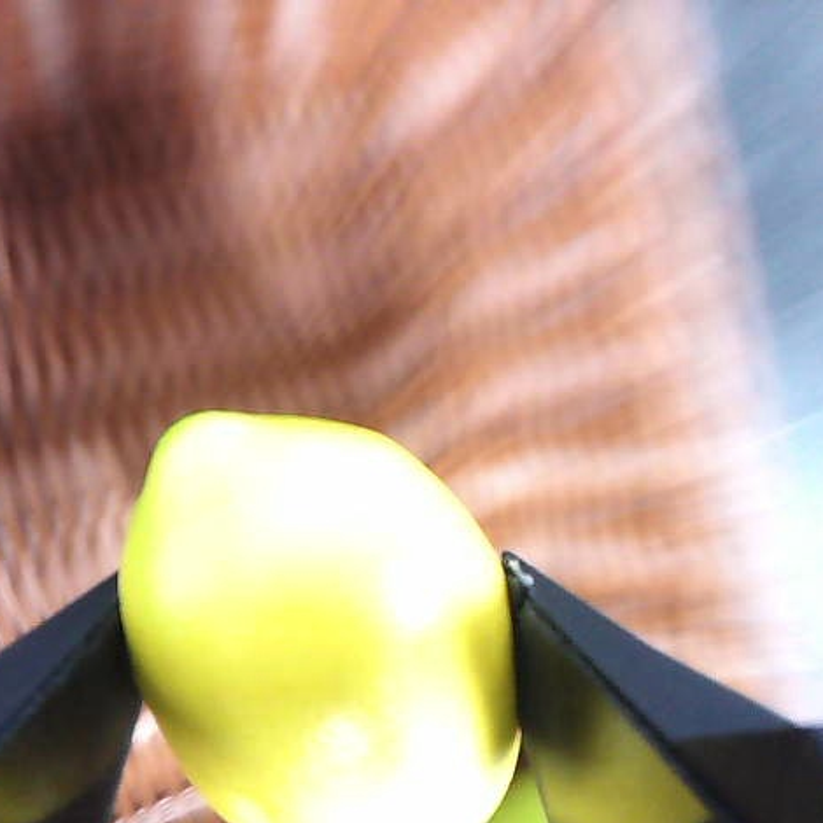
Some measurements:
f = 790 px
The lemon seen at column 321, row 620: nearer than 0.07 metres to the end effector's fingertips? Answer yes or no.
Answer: yes
